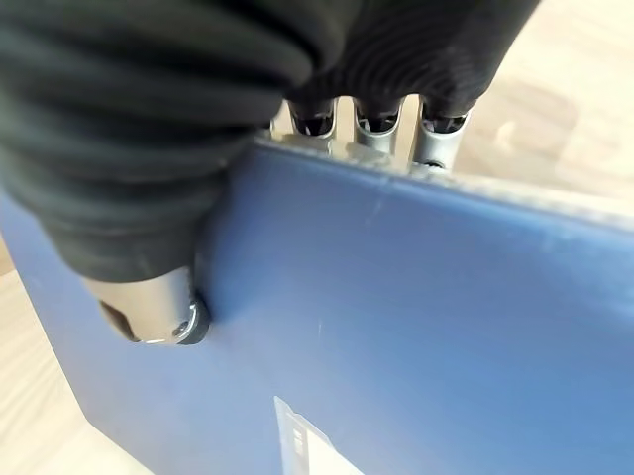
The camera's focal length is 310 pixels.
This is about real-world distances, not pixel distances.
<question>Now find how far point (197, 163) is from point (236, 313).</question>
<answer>About 5.7cm</answer>
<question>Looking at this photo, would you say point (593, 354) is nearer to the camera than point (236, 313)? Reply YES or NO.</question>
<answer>YES</answer>
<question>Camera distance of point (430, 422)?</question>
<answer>About 8.8cm</answer>
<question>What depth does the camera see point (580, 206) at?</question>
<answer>About 6.0cm</answer>
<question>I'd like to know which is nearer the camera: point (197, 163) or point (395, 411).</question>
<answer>Point (197, 163)</answer>
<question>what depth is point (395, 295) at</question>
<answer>About 7.7cm</answer>
